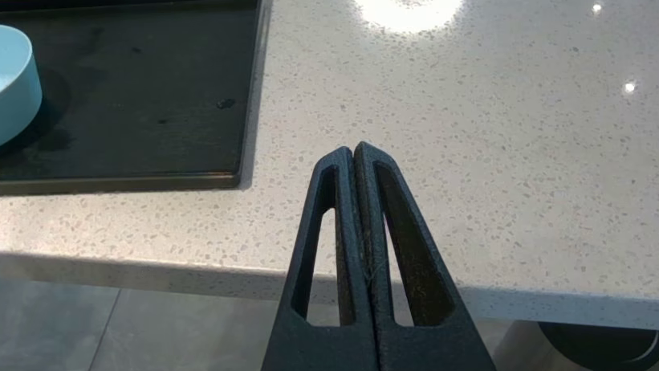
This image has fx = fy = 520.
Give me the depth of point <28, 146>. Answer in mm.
Looks like 369mm.
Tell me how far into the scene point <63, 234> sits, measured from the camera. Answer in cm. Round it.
I'd estimate 32cm.
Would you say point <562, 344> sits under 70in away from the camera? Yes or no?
Yes.
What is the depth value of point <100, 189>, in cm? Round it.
Around 34cm.
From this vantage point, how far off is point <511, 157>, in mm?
It's about 348mm away.
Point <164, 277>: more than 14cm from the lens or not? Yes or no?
Yes.
